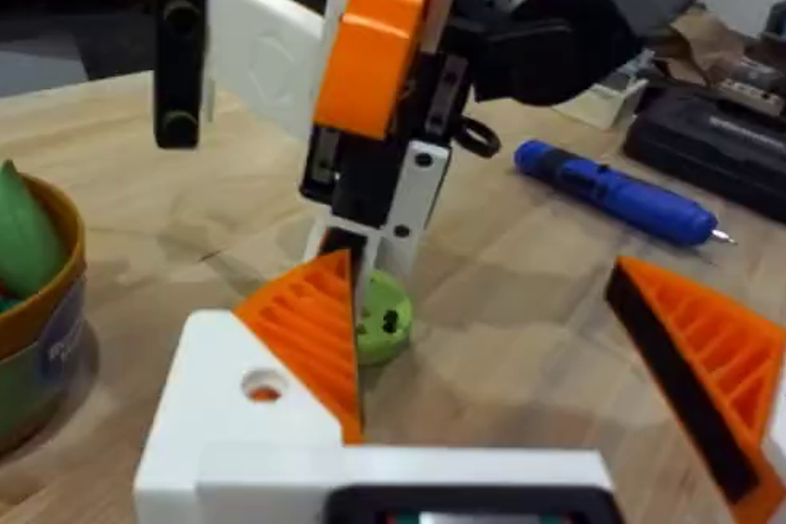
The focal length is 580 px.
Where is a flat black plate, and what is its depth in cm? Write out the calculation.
Position in the image: (179, 45)
Endpoints: (155, 49), (206, 49)
Size in the image = 206 - 155 = 51 px
Real size ≈ 2.1 cm
Depth = focal length · real size / size in the image = 580 · 2.1 / 51 = 23.9 cm
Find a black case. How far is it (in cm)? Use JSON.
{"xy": [745, 150], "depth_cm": 65.1}
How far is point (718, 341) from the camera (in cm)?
10.8
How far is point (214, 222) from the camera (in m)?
0.460
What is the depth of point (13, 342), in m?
0.235
